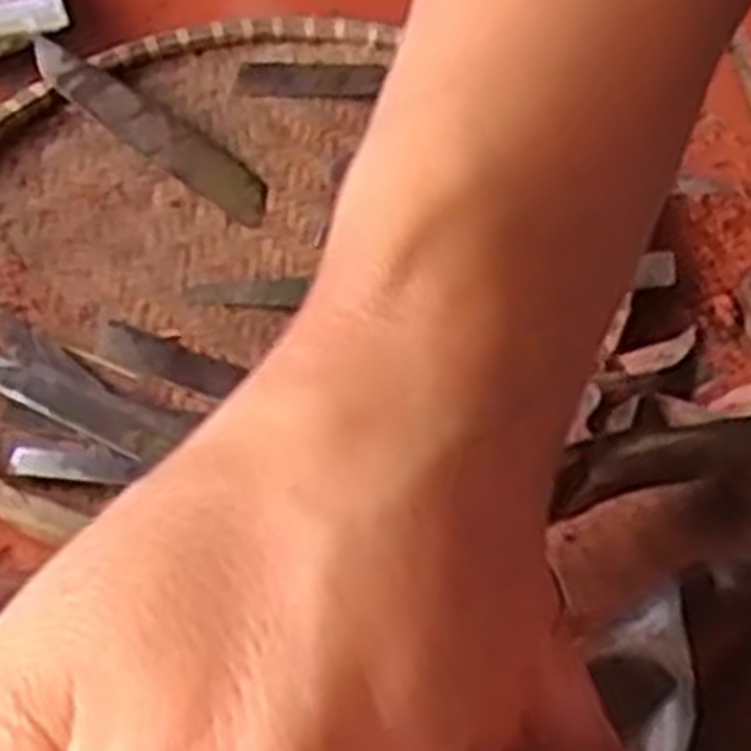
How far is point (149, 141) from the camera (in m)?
0.67
